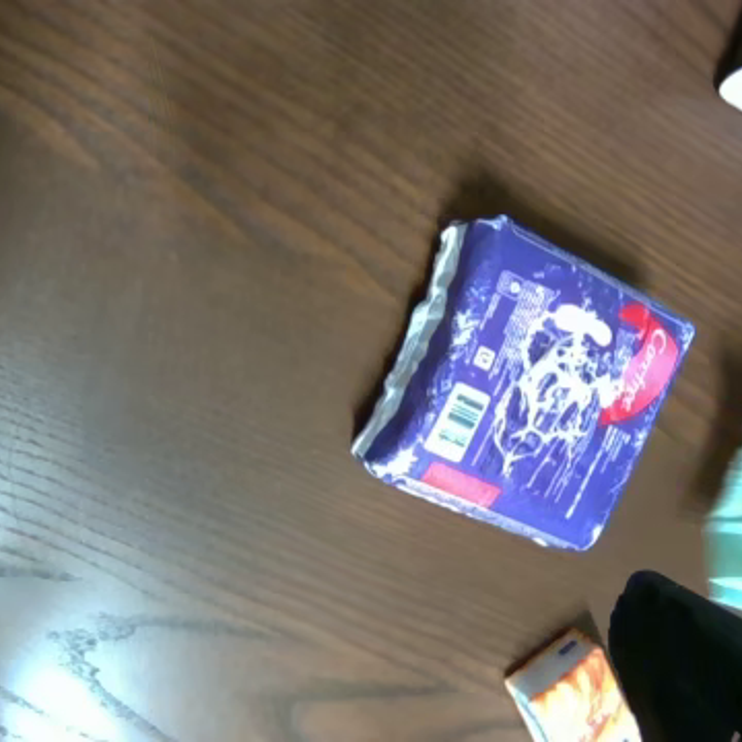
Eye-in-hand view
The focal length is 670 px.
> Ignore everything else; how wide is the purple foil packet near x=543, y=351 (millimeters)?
123mm.
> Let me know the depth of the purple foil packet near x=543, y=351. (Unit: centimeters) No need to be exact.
30cm.
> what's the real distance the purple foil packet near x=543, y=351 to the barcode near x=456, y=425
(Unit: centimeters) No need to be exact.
5cm.
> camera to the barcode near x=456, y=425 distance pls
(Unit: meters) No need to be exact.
0.30m.
